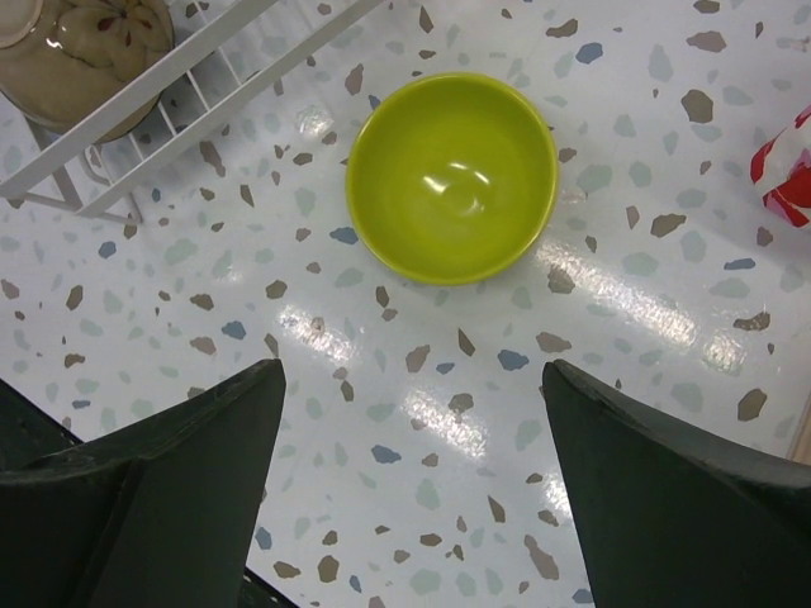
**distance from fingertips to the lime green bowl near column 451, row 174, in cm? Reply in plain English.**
Distance from the claw tips to the lime green bowl is estimated at 17.7 centimeters.

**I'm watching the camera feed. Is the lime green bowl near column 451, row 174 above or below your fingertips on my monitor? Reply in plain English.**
The lime green bowl near column 451, row 174 appears above the fingertips in the image.

